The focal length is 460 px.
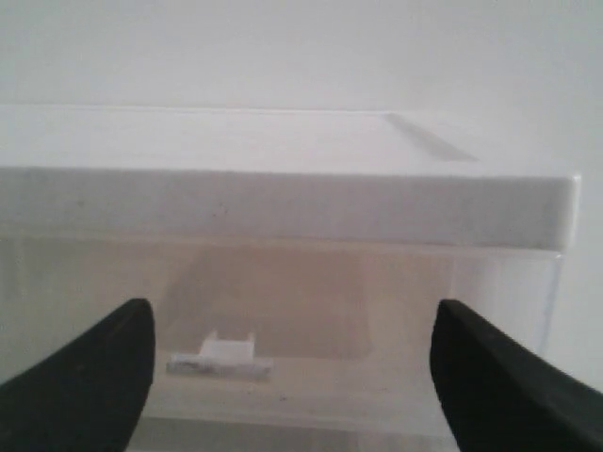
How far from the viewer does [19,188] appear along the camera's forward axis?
0.13 metres

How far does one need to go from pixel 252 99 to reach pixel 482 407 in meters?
0.30

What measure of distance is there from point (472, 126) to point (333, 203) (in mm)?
266

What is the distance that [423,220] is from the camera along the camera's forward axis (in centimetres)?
11.7

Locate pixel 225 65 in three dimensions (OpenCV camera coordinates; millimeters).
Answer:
(-57, -108, 356)

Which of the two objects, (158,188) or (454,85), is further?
(454,85)

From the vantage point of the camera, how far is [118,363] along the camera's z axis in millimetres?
98

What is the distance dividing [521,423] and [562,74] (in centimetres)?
32.1

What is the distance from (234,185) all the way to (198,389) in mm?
80

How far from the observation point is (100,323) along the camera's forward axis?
9.8cm

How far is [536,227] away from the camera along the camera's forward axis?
11.5 cm

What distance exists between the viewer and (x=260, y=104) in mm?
362

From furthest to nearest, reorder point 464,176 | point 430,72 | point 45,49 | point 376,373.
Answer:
point 45,49 → point 430,72 → point 376,373 → point 464,176

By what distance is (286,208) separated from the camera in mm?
120

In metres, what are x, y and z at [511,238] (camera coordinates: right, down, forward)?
(0.052, 0.008, 0.116)

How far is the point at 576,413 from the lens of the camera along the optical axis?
0.07 m

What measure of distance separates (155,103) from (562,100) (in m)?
0.30

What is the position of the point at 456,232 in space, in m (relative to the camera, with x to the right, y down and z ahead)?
(0.039, 0.006, 0.117)

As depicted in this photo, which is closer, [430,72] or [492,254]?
[492,254]

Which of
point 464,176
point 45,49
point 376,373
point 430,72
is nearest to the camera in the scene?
point 464,176

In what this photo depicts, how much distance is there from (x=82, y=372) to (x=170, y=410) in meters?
0.09

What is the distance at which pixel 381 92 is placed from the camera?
349 millimetres

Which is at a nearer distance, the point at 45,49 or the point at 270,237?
the point at 270,237
